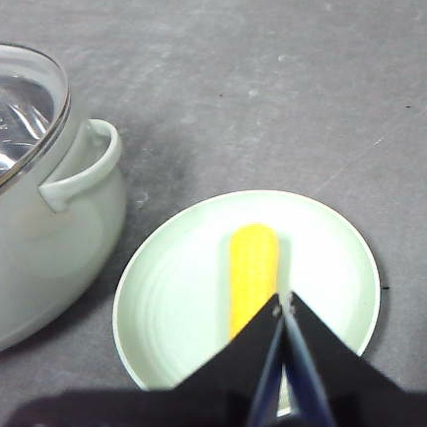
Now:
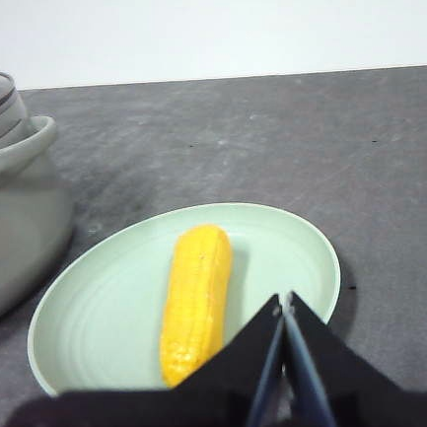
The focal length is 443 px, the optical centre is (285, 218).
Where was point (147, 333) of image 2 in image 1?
[210, 323]
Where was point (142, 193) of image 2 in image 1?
[181, 157]
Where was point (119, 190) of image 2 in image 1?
[157, 150]
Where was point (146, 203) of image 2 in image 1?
[186, 170]
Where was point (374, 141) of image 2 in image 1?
[407, 107]
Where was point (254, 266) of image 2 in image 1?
[298, 259]
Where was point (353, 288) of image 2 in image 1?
[386, 288]
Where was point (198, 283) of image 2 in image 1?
[258, 293]
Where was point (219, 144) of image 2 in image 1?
[250, 95]
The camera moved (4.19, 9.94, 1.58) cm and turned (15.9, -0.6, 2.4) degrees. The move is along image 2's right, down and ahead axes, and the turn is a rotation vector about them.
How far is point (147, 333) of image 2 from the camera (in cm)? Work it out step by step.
Same point in image 1: (210, 323)
Lens distortion: small
Corrected for the turn = (210, 323) rotated by (-15.9, 0.6, -2.4) degrees = (214, 469)
Shift in y = 469 - 333 = 136 px
Pixels from centre = 469 - 218 = 251 px
Depth = (focal length × move down - pixels from centre × move ahead) / shift = (443 × 9.94 - 251 × 1.58) / 136 = (4403.42 - 396.58) / 136 = 4006.84 / 136 = 29.5 cm
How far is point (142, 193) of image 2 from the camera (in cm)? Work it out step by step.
Same point in image 1: (181, 157)
Lens distortion: small
Corrected for the turn = (181, 157) rotated by (-15.9, 0.6, -2.4) degrees = (186, 285)
Shift in y = 285 - 193 = 92 px
Pixels from centre = 285 - 218 = 67 px
Depth = (focal length × move down - pixels from centre × move ahead) / shift = (443 × 9.94 - 67 × 1.58) / 92 = (4403.42 - 105.86) / 92 = 4297.56 / 92 = 46.7 cm
